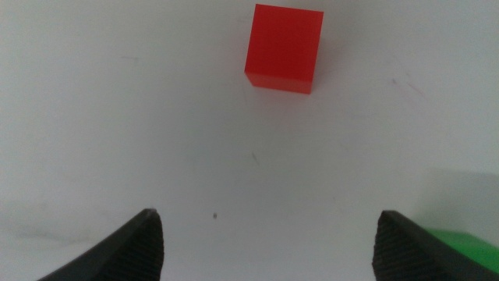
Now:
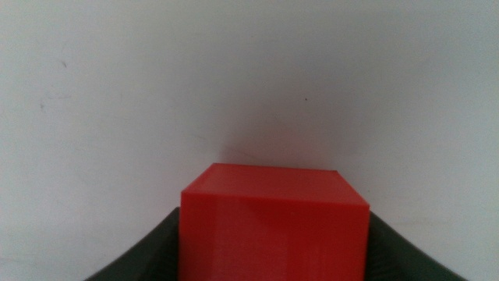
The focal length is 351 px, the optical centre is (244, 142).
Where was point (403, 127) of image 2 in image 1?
[128, 174]
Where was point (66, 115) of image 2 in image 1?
out of view
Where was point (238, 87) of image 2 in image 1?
[63, 147]
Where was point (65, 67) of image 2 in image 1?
out of view
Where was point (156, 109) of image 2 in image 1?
[29, 152]
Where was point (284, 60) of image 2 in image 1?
[83, 138]
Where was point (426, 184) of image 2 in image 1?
[136, 203]
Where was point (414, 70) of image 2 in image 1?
[135, 150]
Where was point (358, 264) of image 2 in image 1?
on the gripper
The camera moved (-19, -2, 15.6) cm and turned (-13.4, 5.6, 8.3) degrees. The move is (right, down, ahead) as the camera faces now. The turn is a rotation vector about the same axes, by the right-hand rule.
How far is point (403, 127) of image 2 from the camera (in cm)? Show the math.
Same point in image 1: (128, 174)
Lens distortion: small
With the camera's turn undone = (128, 174) rotated by (13.4, -5.6, -8.3) degrees = (89, 111)
Disparity in x = 89 - 403 = -314 px
Pixels from centre = 89 - 244 = -155 px
Depth = (focal length * move right - pixels from centre * move ahead) / disparity = (351 * (-19) - (-155) * 15.6) / (-314) = (-6669 - (-2418)) / (-314) = -4251 / (-314) = 13.5 cm
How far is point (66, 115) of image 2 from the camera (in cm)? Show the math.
Same point in image 1: out of view, so can't triangulate
Estimated depth ~ 14.0 cm
